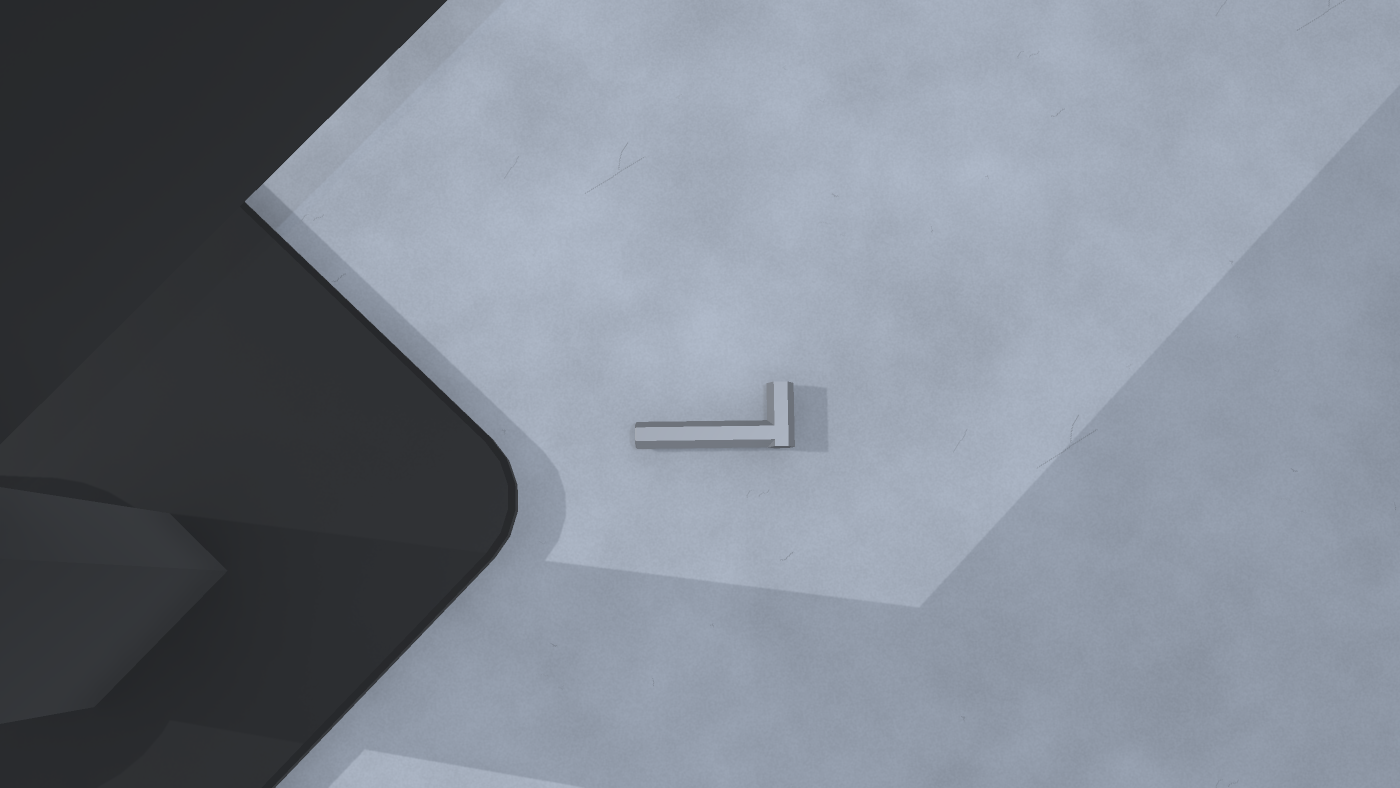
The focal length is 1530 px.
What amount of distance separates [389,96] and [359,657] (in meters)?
0.176

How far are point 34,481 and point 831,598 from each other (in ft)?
0.797

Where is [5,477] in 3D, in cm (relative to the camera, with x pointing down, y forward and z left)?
(2.5, 46.1, 20.9)

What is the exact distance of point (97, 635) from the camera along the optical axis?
0.402 m

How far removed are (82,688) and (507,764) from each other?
0.402ft

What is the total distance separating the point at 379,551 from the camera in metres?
0.457

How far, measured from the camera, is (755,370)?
1.555 feet

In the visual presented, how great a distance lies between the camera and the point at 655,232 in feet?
1.575

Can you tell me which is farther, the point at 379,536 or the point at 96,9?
the point at 379,536

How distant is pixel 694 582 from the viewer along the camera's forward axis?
0.466 meters

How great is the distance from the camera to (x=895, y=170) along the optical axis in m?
0.482

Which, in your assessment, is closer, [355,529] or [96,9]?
[96,9]

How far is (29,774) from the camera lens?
0.450m

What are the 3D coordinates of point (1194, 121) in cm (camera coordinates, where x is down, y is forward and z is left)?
(-8.6, 48.4, -15.6)

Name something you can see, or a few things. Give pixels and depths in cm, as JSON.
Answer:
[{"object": "hex key", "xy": [727, 431], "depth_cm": 46.4}]

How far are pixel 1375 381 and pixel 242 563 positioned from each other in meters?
0.350

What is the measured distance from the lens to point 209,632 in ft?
1.492
